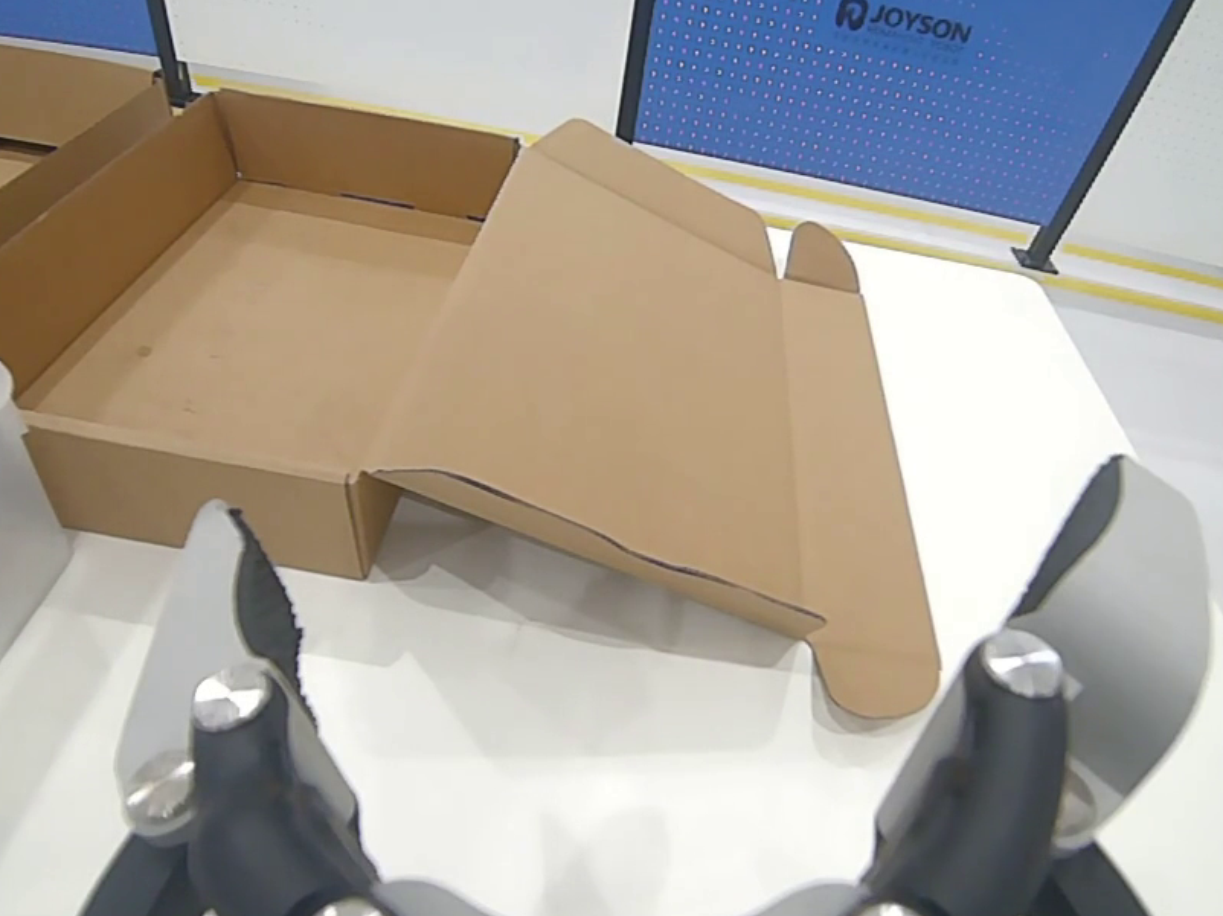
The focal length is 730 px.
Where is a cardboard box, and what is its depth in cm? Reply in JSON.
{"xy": [293, 313], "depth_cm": 43.1}
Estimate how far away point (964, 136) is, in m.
2.278
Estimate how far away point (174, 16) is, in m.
2.229
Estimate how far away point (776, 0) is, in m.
2.061
